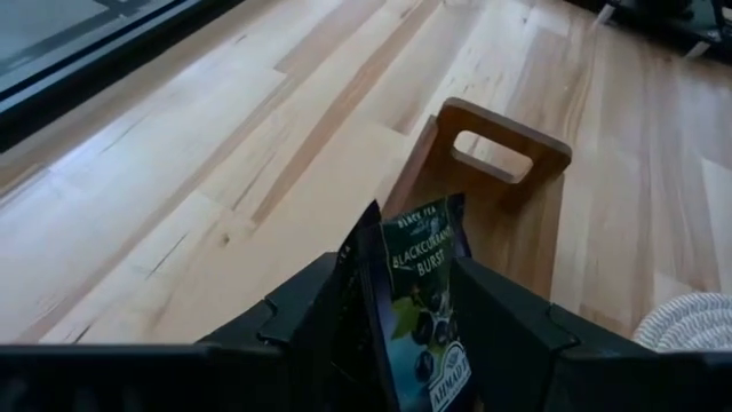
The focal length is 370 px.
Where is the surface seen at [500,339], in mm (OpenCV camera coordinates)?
(27, 27, 77)

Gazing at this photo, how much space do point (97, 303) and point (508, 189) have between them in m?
0.21

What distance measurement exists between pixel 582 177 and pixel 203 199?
25.7 cm

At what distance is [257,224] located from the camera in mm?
201

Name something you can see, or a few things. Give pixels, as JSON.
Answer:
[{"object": "dark blue tea sachet", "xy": [418, 285]}]

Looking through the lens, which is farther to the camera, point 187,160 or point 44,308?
point 187,160

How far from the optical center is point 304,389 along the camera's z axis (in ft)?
0.22

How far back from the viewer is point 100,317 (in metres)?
0.16

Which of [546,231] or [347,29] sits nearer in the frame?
[546,231]

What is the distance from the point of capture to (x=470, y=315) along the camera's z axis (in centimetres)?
9.1

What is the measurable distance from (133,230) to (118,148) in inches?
2.32

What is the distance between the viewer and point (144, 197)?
0.20 m

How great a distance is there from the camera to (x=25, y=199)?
185mm

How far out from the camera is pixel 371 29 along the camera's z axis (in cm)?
33.0

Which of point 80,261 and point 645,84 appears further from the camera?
point 645,84

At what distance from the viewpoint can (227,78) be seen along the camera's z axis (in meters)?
0.26

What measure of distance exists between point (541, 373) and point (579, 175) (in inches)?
9.74

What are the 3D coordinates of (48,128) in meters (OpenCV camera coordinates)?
(-0.184, -0.046, 0.211)
